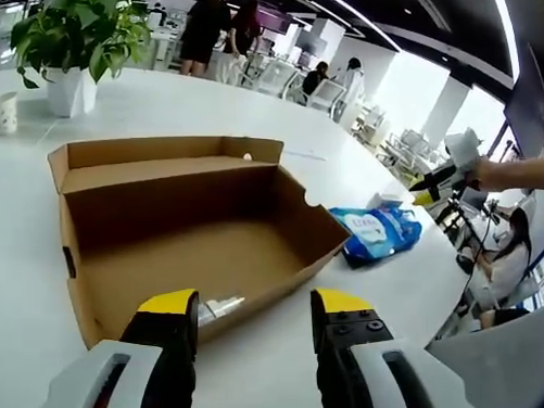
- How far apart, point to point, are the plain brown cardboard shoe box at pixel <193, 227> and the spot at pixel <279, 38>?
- It's about 4231 mm.
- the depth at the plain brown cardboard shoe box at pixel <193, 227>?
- Around 300 mm.
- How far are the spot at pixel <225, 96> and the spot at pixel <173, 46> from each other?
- Approximately 2544 mm.
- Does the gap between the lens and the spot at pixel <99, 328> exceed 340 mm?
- nope
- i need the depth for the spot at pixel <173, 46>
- That's 2335 mm.
